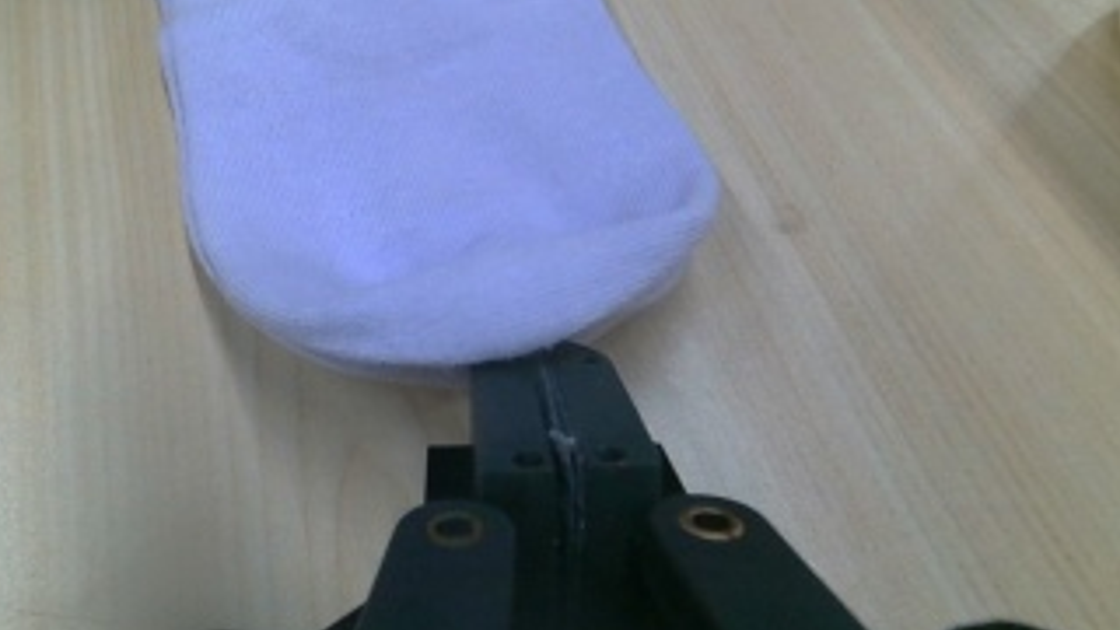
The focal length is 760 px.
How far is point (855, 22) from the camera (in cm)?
15.0
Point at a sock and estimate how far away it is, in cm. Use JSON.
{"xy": [449, 176], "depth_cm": 11.6}
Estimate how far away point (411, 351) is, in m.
0.094
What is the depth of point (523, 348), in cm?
9.5
